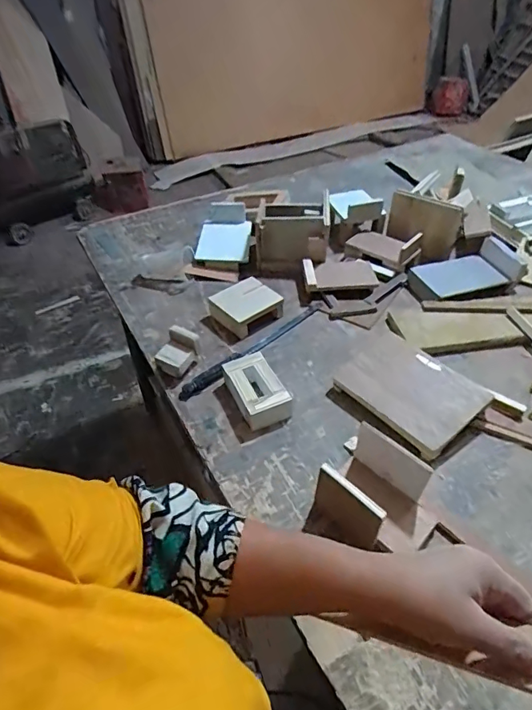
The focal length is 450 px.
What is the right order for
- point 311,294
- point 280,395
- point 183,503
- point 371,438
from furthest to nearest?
point 311,294 → point 280,395 → point 371,438 → point 183,503

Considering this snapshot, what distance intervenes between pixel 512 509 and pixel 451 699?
0.737 ft

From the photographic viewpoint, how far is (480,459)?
591mm

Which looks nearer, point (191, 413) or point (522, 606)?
point (522, 606)

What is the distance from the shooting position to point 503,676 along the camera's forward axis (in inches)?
11.81

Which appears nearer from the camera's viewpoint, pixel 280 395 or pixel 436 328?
pixel 280 395

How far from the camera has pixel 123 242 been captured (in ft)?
3.448

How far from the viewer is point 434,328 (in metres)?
0.743

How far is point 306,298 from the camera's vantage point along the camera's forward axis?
834 millimetres

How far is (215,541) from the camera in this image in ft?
1.153

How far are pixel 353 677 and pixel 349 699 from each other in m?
0.018

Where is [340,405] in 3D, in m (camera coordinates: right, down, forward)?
(0.110, 0.074, 0.667)

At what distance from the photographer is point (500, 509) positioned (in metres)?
0.545

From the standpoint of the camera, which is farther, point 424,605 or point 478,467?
point 478,467

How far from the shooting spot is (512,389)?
2.236 ft

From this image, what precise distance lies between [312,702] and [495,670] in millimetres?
622

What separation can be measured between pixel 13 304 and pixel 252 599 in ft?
7.752

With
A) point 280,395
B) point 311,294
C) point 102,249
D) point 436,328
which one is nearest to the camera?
point 280,395

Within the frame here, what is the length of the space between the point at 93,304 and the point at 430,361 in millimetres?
1980

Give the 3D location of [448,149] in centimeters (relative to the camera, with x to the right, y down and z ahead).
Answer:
(56.8, -63.7, 140.1)

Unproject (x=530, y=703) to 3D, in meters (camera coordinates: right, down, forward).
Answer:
(0.240, 0.316, 0.409)

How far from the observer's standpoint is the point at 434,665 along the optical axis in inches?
17.04

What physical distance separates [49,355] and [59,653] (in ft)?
6.845
